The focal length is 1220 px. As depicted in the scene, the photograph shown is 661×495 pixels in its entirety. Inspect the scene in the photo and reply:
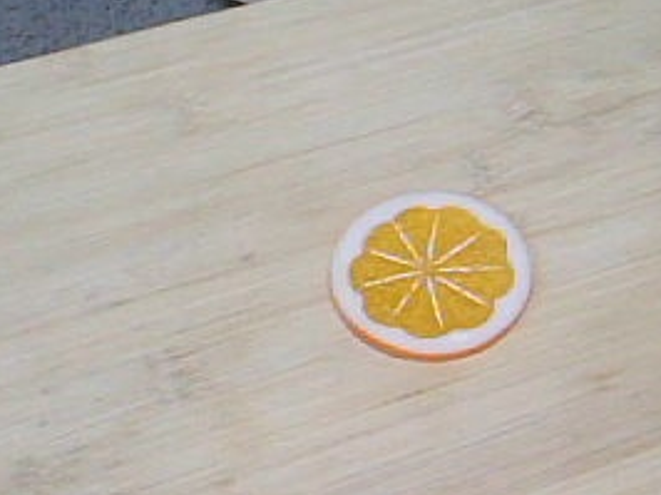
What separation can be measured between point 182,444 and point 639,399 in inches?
4.77

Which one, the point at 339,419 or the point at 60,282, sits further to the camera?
the point at 60,282

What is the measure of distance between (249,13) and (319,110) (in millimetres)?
52

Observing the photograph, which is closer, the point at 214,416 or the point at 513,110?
the point at 214,416

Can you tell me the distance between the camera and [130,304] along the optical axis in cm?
34.7

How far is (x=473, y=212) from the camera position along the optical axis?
1.172ft

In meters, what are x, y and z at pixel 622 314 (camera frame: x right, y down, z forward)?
(0.082, 0.019, 0.336)

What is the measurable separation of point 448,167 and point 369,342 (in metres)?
0.07

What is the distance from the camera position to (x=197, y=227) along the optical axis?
364mm

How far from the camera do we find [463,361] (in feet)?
1.08

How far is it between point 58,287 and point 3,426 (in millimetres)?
46

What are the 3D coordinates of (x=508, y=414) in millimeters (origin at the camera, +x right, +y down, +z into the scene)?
(47, 44, 319)

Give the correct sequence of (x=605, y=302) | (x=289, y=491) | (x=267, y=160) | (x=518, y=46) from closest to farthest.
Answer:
(x=289, y=491), (x=605, y=302), (x=267, y=160), (x=518, y=46)

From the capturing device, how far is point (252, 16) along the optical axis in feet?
1.38

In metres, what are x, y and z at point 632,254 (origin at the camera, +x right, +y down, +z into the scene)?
(0.088, 0.002, 0.349)

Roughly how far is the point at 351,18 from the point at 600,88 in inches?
3.48

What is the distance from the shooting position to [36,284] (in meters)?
0.35

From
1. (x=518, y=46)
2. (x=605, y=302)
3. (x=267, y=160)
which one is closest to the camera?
(x=605, y=302)

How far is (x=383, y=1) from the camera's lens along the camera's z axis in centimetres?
42.4

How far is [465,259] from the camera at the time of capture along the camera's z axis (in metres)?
0.35

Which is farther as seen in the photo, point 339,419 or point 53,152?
point 53,152

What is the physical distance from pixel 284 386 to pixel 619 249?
106mm

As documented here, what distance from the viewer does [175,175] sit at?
377 millimetres
